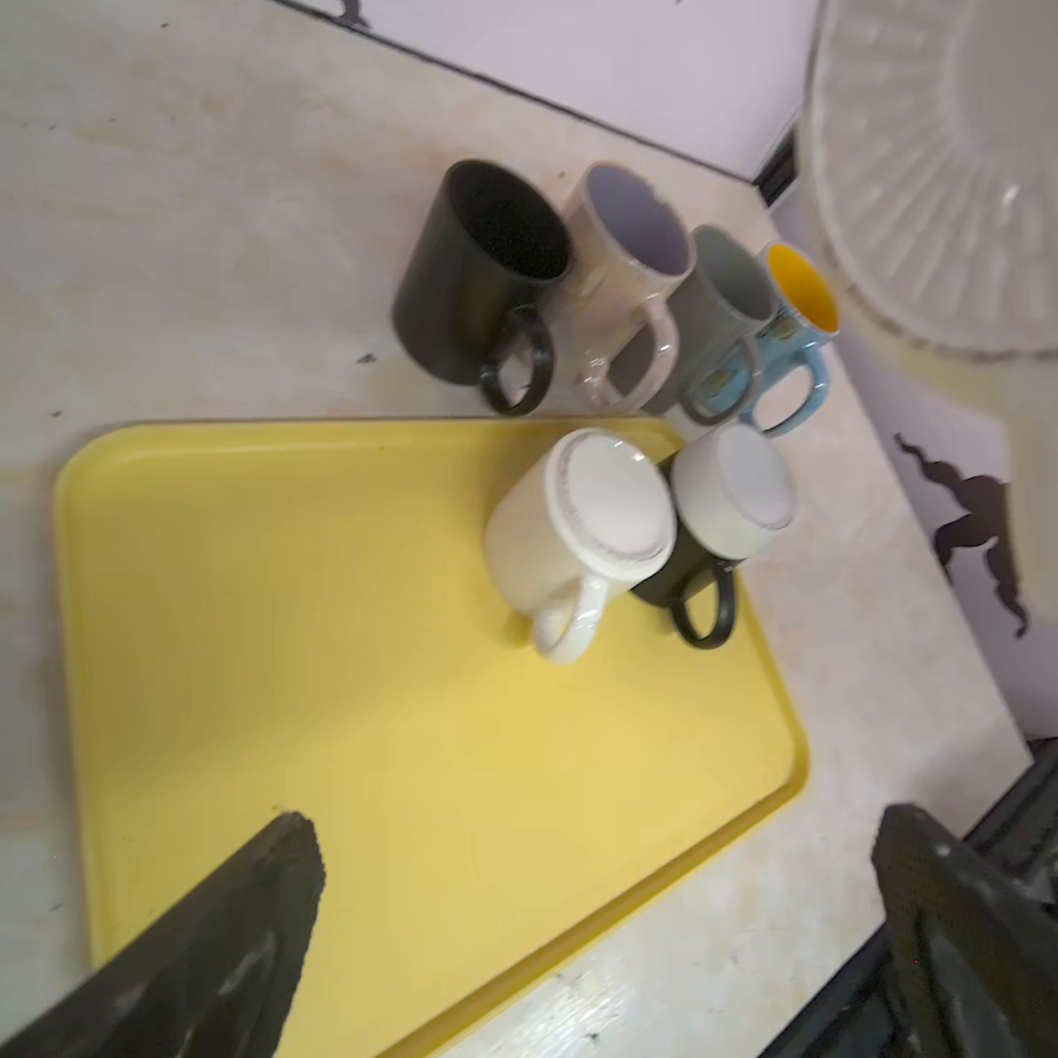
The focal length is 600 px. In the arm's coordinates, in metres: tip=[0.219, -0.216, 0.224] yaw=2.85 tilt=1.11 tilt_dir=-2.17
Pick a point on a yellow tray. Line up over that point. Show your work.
Yellow tray: pixel (301, 663)
Going straight down, the gripper lands at: (322, 891)
Offset right in the image ≈ -0.028 m
Offset up in the image ≈ 0.084 m
Image right, in the arm's axes = (cos(yaw), sin(yaw)) = (cos(2.85), sin(2.85)) = (-0.958, 0.287)
Image up, in the arm's axes = (-sin(yaw), cos(yaw)) = (-0.287, -0.958)
Move = offset right · image right + offset up · image up = -0.028 · (-0.958, 0.287) + 0.084 · (-0.287, -0.958) = (0.003, -0.089) m
Target = tip + move = (0.219, -0.216) + (0.003, -0.089) = (0.222, -0.305) m
Length of the move = √(0.003² + (-0.089)²) = 0.089 m
Lined up to begin with (within 0.02 m)? 0.089 ≥ 0.02, so no
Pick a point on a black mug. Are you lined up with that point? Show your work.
Black mug: pixel (462, 258)
Going straight down, the gripper lands at: (322, 891)
Offset right in the image ≈ -0.008 m, ignoring height (the point only appears right of the landing spot because of the viewpoint)
Offset up in the image ≈ 0.265 m
Image right, in the arm's axes = (cos(yaw), sin(yaw)) = (cos(2.85), sin(2.85)) = (-0.958, 0.287)
Image up, in the arm's axes = (-sin(yaw), cos(yaw)) = (-0.287, -0.958)
Move = offset right · image right + offset up · image up = -0.008 · (-0.958, 0.287) + 0.265 · (-0.287, -0.958) = (-0.068, -0.256) m
Target = tip + move = (0.219, -0.216) + (-0.068, -0.256) = (0.151, -0.472) m
Length of the move = √((-0.068)² + (-0.256)²) = 0.265 m
Lined up (within 0.02 m)? 0.265 ≥ 0.02, so no
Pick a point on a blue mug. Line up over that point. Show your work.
Blue mug: pixel (801, 328)
Going straight down, the gripper lands at: (322, 891)
Offset right in the image ≈ 0.241 m
Offset up in the image ≈ 0.337 m
Image right, in the arm's axes = (cos(yaw), sin(yaw)) = (cos(2.85), sin(2.85)) = (-0.958, 0.287)
Image up, in the arm's axes = (-sin(yaw), cos(yaw)) = (-0.287, -0.958)
Move = offset right · image right + offset up · image up = 0.241 · (-0.958, 0.287) + 0.337 · (-0.287, -0.958) = (-0.328, -0.254) m
Target = tip + move = (0.219, -0.216) + (-0.328, -0.254) = (-0.109, -0.470) m
Length of the move = √((-0.328)² + (-0.254)²) = 0.415 m
Lined up to begin with (within 0.02 m)? 0.415 ≥ 0.02, so no
